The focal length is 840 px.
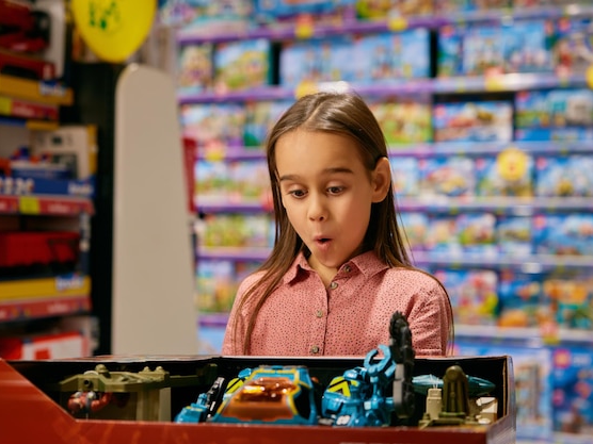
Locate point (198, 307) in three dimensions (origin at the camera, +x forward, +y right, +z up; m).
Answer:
(5.98, -0.69, -0.61)

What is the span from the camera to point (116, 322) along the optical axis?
10.8ft

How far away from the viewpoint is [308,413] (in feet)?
2.95

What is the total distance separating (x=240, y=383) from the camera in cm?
100

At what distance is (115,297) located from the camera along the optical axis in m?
3.31

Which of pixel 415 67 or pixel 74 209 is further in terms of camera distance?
pixel 415 67

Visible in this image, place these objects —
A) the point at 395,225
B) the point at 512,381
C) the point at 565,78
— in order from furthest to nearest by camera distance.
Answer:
the point at 565,78 → the point at 395,225 → the point at 512,381

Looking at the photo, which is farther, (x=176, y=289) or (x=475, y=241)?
(x=475, y=241)

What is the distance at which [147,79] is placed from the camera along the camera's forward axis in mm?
3464

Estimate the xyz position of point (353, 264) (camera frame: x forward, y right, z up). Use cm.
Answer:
(147, 10, -7)

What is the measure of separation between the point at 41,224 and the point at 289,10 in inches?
114

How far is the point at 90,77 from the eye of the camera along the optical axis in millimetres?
3419

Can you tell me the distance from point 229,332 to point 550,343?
3.92 m

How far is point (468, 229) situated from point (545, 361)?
3.01 ft

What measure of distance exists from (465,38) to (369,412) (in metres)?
4.69

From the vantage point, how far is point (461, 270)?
5348 millimetres

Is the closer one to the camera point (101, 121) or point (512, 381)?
point (512, 381)

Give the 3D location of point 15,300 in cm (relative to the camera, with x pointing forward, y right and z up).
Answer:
(300, -100, -28)

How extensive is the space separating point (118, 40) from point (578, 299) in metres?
3.19

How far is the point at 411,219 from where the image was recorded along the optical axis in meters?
5.44

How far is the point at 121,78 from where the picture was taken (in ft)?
11.1

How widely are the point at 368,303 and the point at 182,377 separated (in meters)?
0.50

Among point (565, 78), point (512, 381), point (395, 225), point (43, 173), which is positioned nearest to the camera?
point (512, 381)
